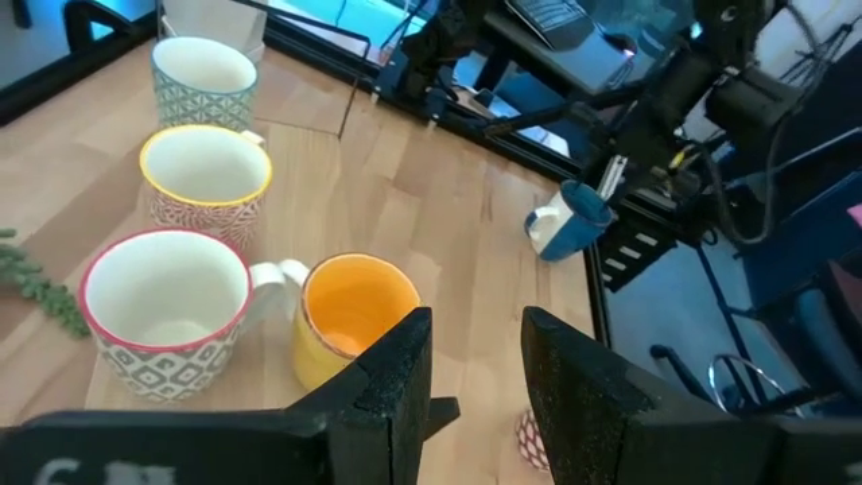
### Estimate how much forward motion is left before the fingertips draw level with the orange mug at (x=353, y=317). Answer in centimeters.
22.4 centimeters

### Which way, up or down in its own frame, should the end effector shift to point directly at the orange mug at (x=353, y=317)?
down

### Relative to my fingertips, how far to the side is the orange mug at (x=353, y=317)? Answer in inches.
3.1 inches left

